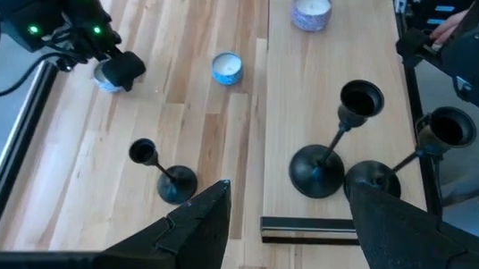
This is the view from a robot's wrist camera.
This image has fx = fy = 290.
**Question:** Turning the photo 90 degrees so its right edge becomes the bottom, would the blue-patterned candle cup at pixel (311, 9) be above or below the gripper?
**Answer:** below

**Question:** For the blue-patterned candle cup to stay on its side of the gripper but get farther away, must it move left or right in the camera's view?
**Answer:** right

